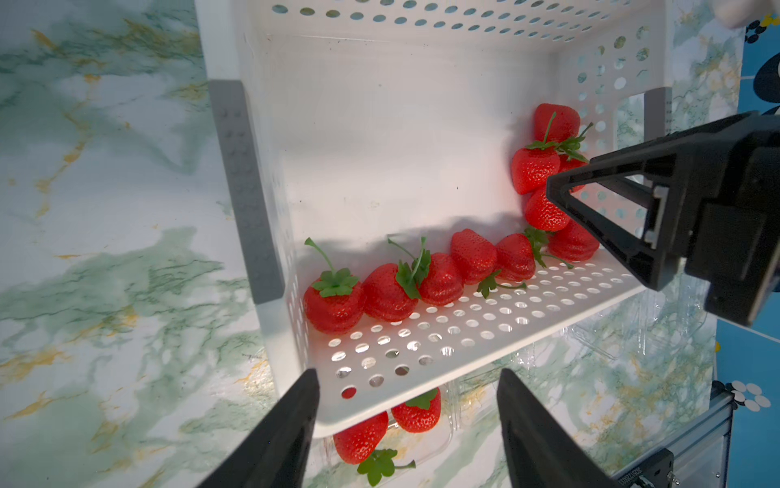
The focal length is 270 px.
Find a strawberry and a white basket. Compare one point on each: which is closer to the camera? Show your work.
Strawberry: at (334, 297), depth ~ 17.5 cm
White basket: at (391, 110), depth ~ 20.8 cm
Depths: 17.5 < 20.8
Answer: strawberry
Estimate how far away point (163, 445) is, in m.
0.172
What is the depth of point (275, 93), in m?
0.177
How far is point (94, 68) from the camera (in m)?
0.143
